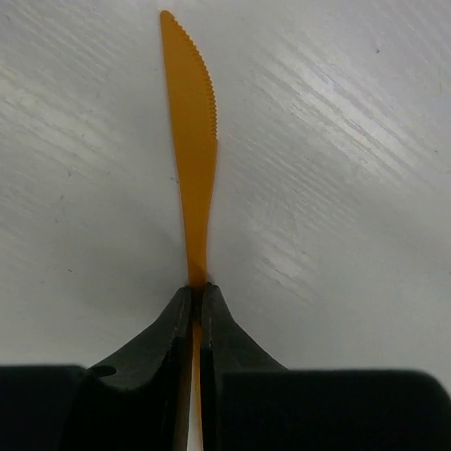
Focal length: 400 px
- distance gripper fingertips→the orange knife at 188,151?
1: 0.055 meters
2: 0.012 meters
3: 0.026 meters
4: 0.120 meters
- 1: 0.055 meters
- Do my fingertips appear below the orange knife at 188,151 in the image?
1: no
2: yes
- 2: yes
